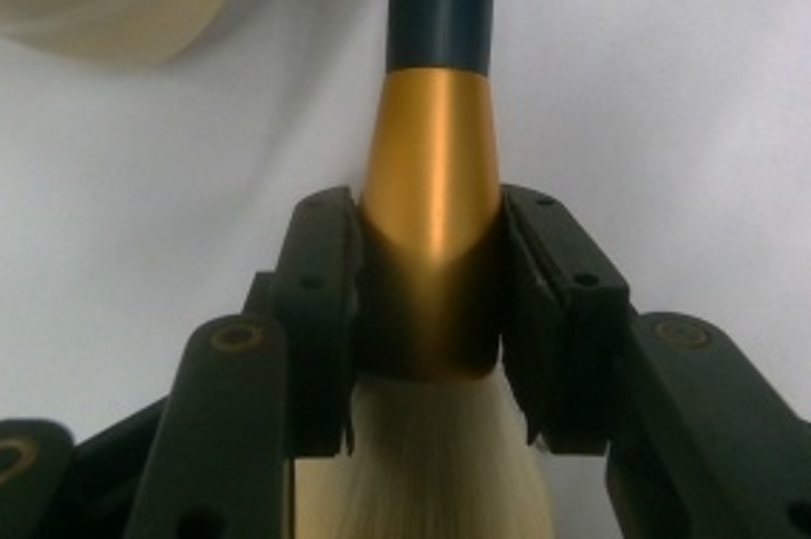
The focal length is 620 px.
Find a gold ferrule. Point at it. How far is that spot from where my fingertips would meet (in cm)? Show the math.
Where the fingertips would meet: at (419, 239), depth: about 11.4 cm
Gold ferrule: at (429, 194), depth: about 7.7 cm
Ahead = object depth - fingertip depth = 7.7 - 11.4 = -3.7 cm
Right of the fingertips: about -0.2 cm
Down from the fingertips: about -0.8 cm
Distance = sqrt(ahead^2 + right^2 + down^2) = sqrt((-3.7)^2 + (-0.2)^2 + (-0.8)^2) = 3.8 cm
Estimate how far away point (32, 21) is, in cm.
7.5
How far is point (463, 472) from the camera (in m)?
0.07
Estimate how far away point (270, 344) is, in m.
0.07
